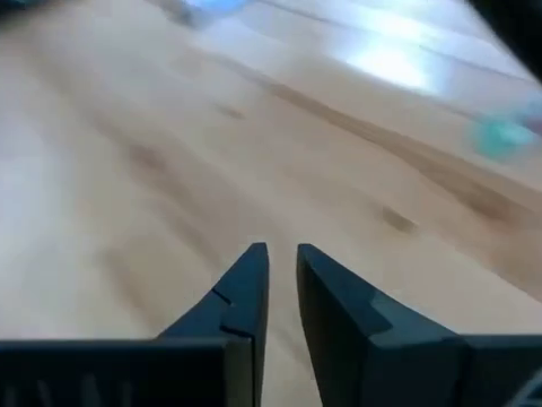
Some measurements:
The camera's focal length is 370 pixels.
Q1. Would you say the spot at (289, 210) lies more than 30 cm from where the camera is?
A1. No.

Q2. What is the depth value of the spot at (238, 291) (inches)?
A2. About 2.9 in.

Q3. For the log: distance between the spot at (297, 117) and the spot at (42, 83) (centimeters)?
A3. About 24.9 cm.

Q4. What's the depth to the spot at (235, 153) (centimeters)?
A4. About 23.8 cm.

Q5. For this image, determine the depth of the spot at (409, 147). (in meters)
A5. About 0.223 m.

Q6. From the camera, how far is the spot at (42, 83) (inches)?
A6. About 12.9 in.

